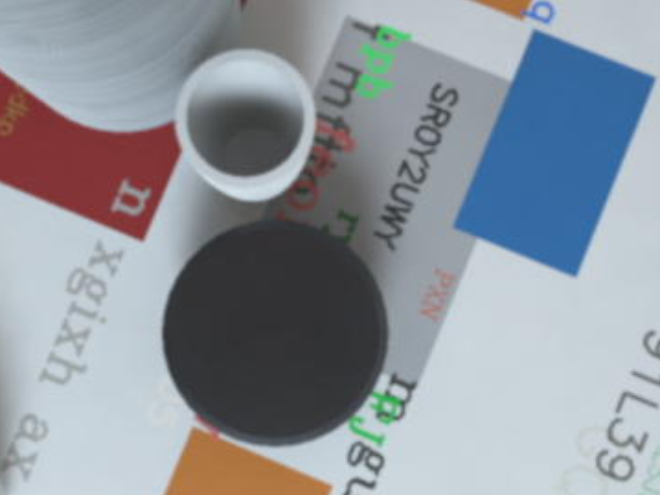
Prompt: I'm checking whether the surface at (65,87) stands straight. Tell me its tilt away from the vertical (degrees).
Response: 3

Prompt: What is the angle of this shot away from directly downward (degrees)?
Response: 8

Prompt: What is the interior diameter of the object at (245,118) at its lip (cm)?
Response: 4.0

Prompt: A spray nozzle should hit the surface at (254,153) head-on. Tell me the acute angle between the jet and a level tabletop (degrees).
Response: 90

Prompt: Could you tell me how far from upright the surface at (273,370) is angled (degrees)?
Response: 90

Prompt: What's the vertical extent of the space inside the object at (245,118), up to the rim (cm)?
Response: 5.3

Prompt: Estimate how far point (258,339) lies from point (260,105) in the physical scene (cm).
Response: 9.3

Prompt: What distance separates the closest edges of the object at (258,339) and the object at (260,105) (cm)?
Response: 0.9

